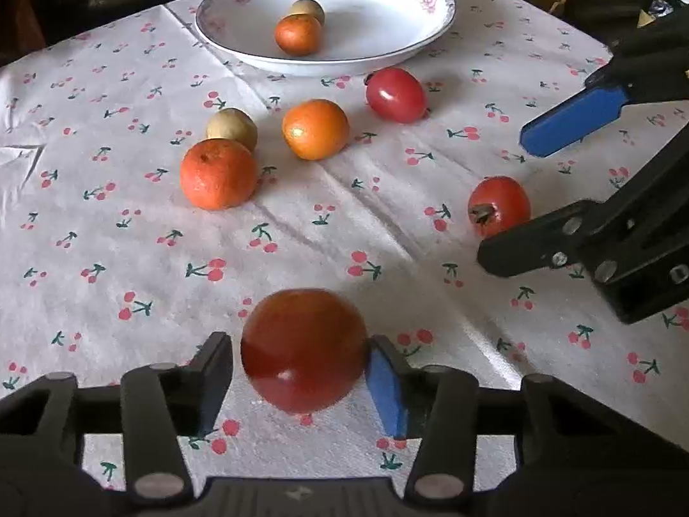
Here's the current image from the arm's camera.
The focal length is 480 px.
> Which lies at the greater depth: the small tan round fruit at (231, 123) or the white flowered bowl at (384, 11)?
the white flowered bowl
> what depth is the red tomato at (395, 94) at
0.246m
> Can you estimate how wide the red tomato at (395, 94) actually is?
0.033m
